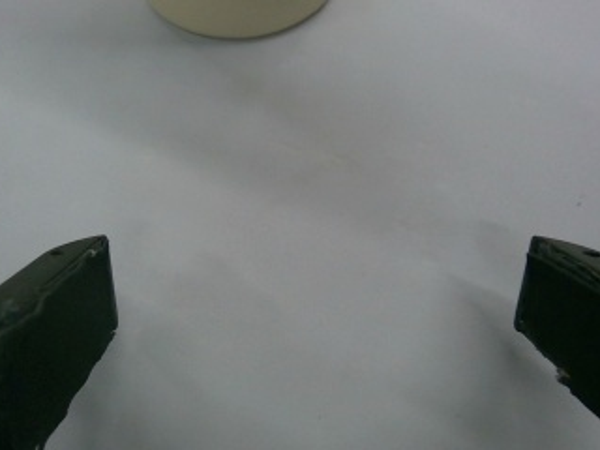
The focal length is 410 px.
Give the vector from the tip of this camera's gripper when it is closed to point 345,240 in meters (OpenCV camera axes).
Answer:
(0.010, -0.004, 0.002)

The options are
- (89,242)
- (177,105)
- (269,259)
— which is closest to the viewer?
(89,242)

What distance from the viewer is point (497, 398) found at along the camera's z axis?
10.0cm

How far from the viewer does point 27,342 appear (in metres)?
0.06

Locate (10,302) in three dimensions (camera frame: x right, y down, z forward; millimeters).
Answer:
(-44, 12, 59)

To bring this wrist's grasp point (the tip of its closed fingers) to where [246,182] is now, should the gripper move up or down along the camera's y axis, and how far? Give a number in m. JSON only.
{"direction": "up", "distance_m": 0.021}

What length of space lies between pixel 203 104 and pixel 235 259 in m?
0.06

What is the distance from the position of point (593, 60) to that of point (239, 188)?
13.1 cm

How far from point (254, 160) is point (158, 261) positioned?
41mm

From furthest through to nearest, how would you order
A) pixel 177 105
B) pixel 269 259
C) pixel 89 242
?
pixel 177 105, pixel 269 259, pixel 89 242

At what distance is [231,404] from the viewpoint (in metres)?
0.10

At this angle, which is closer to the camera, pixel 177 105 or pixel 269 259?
pixel 269 259

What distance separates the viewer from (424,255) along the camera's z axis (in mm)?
114

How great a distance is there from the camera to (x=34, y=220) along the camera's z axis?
114mm

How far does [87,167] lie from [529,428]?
138mm

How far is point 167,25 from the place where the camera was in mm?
149

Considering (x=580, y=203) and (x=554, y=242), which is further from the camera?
(x=580, y=203)

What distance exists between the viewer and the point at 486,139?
131 millimetres

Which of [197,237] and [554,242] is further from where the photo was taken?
[197,237]

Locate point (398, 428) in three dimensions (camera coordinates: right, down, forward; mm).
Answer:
(23, 48, 96)

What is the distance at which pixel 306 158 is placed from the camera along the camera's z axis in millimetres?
126

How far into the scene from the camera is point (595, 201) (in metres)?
0.12

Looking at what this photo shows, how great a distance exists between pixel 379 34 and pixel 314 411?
12.8 cm

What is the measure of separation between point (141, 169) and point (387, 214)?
7.5cm

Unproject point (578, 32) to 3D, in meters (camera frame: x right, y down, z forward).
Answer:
(0.100, -0.069, 0.152)

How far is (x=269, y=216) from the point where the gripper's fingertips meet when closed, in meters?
0.02

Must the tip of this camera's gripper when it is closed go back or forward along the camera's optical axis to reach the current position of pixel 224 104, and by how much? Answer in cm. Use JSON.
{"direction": "forward", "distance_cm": 2.1}
